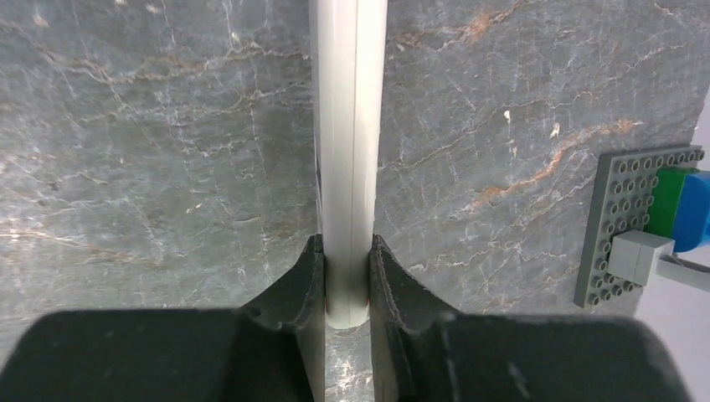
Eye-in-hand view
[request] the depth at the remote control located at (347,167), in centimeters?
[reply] The depth is 9.8 cm.
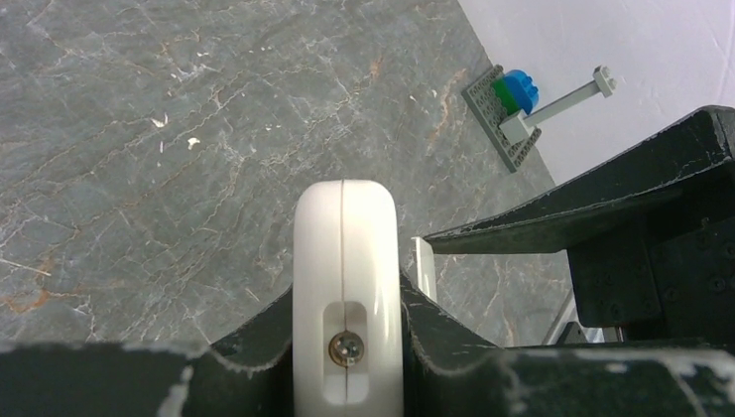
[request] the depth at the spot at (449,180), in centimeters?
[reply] The depth is 48.7 cm.
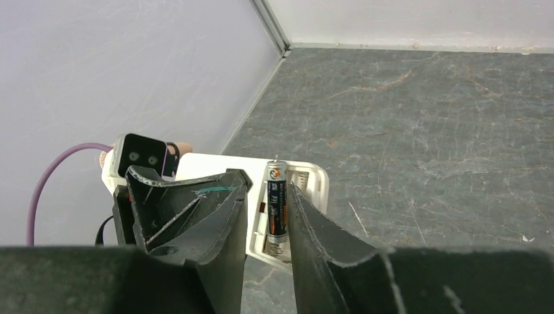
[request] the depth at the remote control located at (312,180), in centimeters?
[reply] The depth is 15.0 cm.
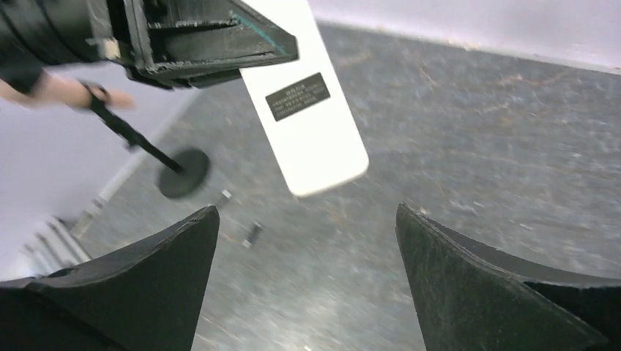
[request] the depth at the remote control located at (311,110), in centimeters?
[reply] The depth is 19.2 cm.
